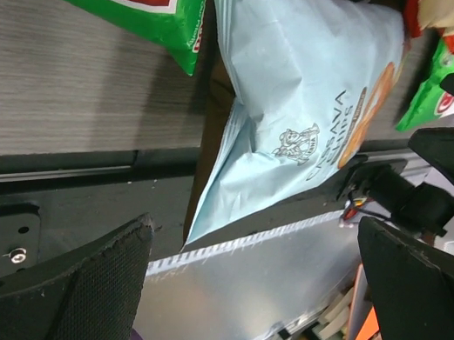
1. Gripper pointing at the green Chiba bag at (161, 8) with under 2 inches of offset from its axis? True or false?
False.
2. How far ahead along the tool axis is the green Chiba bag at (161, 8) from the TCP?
5.6 centimetres.
